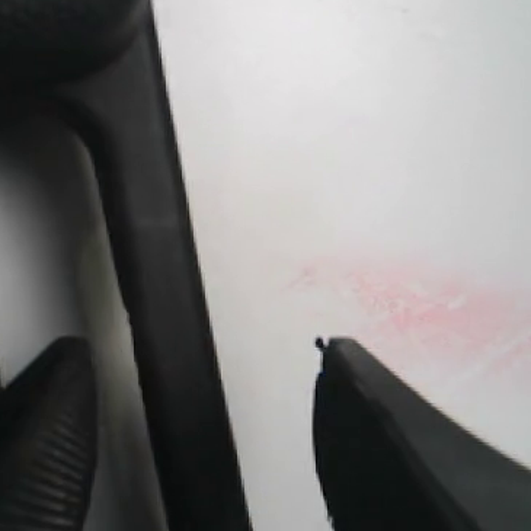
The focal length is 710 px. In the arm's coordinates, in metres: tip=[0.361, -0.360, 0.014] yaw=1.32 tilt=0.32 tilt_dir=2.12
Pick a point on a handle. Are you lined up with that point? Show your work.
Handle: at (169, 285)
Spot straight below the gripper: (205, 422)
Error right in the image ~ -0.006 m
Error up in the image ~ 0.024 m
Image right, in the arm's axes = (cos(yaw), sin(yaw)) = (cos(1.32), sin(1.32)) = (0.248, 0.969)
Image up, in the arm's axes = (-sin(yaw), cos(yaw)) = (-0.969, 0.248)
Move = error right * image right + error up * image up = -0.006 * (0.248, 0.969) + 0.024 * (-0.969, 0.248) = (-0.025, 0.000) m
Goal = tip + move = (0.361, -0.360) + (-0.025, 0.000) = (0.336, -0.360) m
Length of the move = sqrt((-0.025)**2 + 0.000**2) = 0.025 m
Lined up (within 0.02 m)? 0.025 >= 0.02, so no
